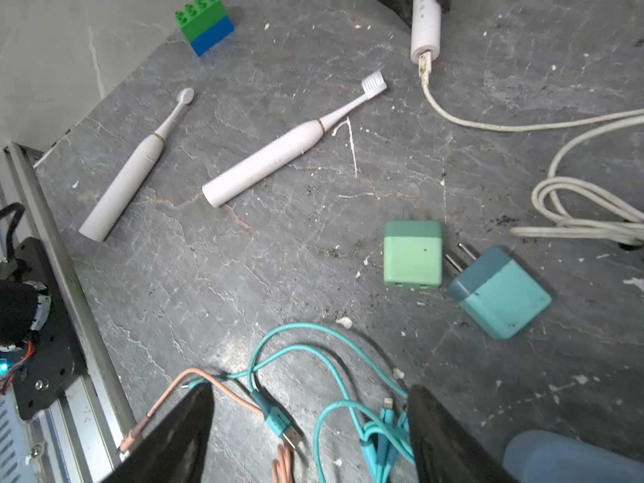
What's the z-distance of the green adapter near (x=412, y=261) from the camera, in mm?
199 mm
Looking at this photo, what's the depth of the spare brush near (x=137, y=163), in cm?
31.2 cm
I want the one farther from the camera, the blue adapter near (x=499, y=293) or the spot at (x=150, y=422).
the spot at (x=150, y=422)
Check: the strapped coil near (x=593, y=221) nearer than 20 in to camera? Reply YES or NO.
YES
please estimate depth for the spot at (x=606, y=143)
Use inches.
8.7 in
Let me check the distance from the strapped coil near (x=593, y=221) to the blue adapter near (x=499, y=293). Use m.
0.084 m
